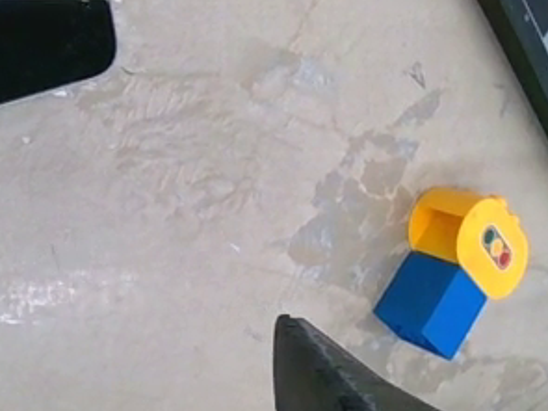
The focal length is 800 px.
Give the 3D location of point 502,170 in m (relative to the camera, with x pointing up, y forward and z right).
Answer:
(0.020, 0.462, 0.122)

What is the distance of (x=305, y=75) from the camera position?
357 millimetres

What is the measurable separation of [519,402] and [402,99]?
0.772 feet

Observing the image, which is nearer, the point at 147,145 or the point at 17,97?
the point at 17,97

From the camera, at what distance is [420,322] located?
1.311 ft

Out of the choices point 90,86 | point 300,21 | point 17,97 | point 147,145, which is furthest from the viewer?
point 300,21

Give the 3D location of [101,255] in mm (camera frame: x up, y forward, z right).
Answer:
(-20, 309, -69)

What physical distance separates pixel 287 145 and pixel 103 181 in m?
0.092

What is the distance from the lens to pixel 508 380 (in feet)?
1.689

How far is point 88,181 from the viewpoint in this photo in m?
0.298

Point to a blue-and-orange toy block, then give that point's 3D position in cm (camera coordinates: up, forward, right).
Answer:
(456,270), at (-3.1, 40.6, 8.6)

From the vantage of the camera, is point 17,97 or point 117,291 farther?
point 117,291

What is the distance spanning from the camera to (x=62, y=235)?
296mm

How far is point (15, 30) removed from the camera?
0.850ft

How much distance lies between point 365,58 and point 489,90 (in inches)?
3.74

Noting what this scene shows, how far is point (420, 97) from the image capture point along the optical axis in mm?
407

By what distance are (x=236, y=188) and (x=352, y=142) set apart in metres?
0.068

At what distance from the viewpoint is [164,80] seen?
1.020 feet
